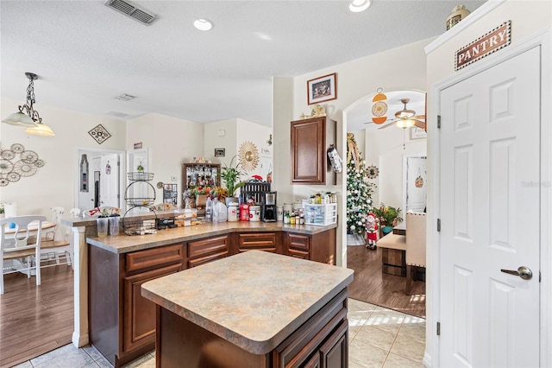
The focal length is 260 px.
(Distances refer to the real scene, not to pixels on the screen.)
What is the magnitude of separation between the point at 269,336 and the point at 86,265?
214 cm

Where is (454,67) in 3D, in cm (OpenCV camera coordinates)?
(122, -80, 179)

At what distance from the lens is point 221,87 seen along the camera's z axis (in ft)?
13.4

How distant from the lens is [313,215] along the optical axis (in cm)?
307

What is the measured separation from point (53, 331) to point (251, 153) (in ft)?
15.5

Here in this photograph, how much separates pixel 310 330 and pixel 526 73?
164 cm

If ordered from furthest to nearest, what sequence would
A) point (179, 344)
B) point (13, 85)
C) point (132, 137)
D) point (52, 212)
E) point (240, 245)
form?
point (132, 137)
point (52, 212)
point (13, 85)
point (240, 245)
point (179, 344)

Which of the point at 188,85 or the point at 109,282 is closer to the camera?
the point at 109,282

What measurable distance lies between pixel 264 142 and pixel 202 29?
445 cm

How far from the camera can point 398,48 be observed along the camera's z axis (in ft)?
9.30

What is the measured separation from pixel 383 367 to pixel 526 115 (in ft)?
6.26

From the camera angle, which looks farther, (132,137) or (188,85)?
(132,137)

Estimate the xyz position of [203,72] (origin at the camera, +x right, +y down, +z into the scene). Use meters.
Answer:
(-0.98, -1.51, 3.52)

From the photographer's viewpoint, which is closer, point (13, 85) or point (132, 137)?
point (13, 85)

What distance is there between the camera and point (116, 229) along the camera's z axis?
232cm

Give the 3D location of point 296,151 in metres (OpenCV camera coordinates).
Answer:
(0.26, -0.41, 3.35)

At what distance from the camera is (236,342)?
84 centimetres

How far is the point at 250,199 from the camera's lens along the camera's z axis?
3504 millimetres

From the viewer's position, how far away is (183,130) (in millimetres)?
6078

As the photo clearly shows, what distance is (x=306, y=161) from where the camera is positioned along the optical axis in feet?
10.7

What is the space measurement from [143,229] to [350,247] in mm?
4420

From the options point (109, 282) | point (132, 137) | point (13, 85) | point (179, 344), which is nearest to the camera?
point (179, 344)

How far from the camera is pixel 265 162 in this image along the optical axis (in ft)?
22.7
